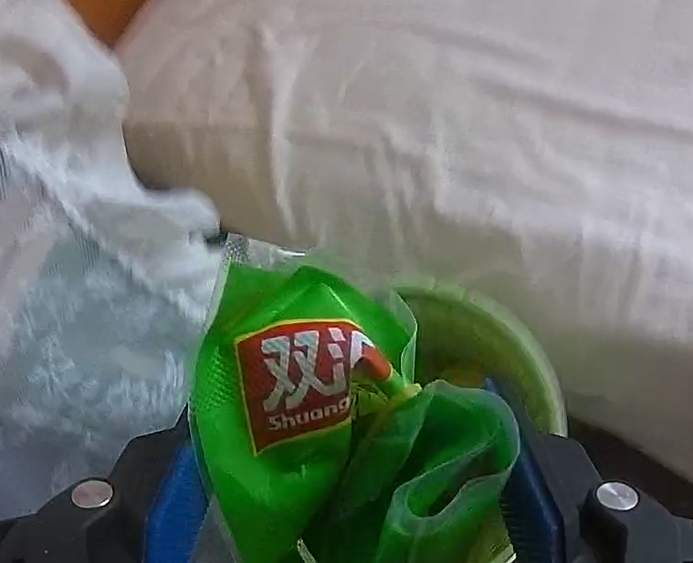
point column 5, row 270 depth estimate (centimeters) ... 27
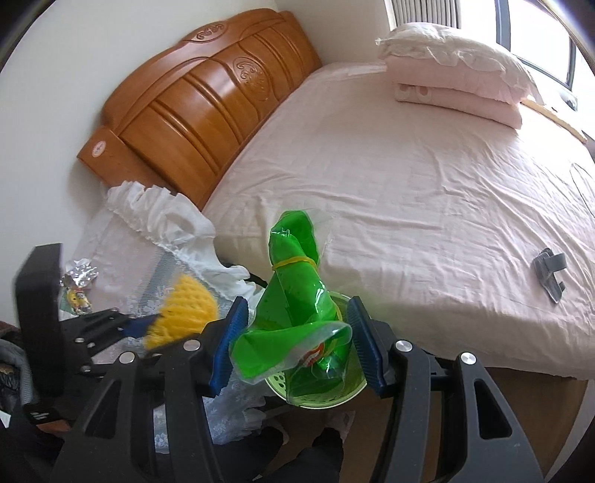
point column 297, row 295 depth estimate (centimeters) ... 10
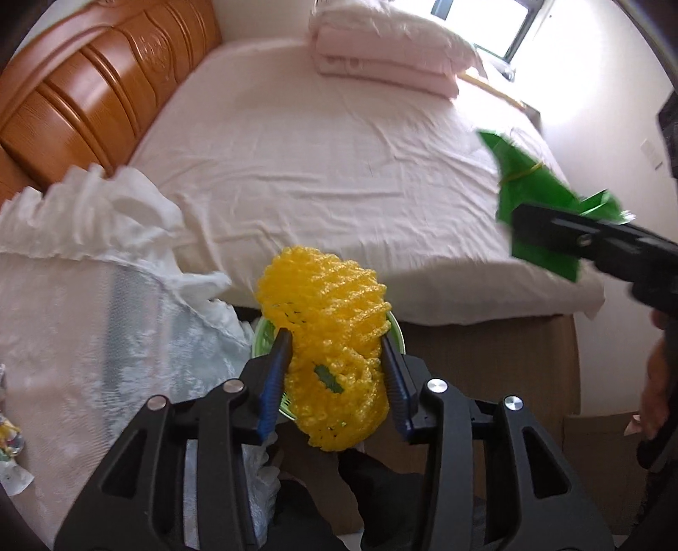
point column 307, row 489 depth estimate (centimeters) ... 74
